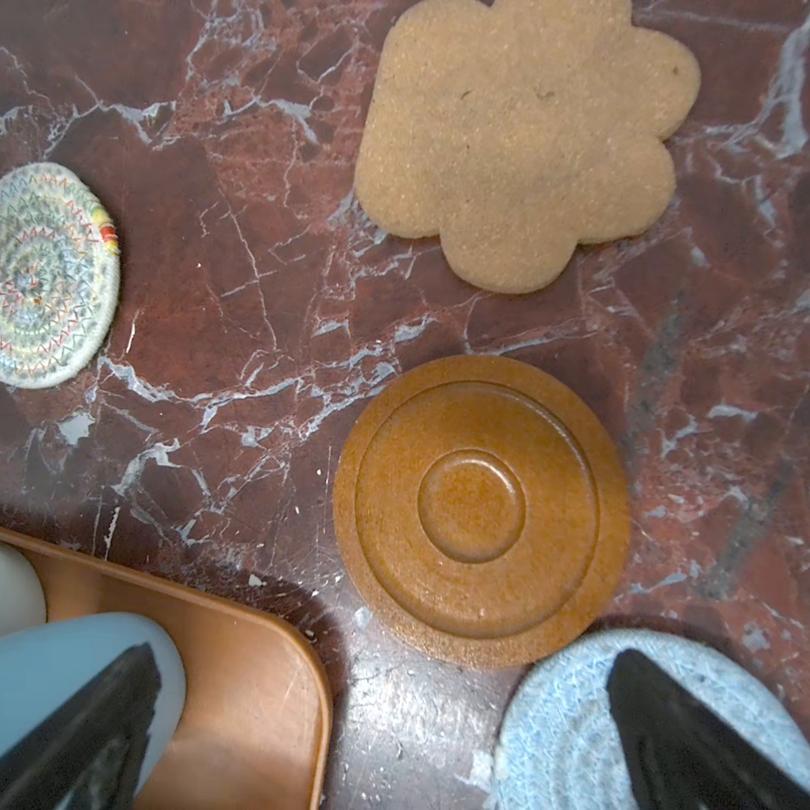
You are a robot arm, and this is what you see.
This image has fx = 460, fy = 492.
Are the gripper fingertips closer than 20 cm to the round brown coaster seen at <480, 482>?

yes

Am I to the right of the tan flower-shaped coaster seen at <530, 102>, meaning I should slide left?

no

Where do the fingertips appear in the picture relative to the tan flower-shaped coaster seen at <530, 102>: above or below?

below

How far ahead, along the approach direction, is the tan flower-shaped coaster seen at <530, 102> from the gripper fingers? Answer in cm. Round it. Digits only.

14

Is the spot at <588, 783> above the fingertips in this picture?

no

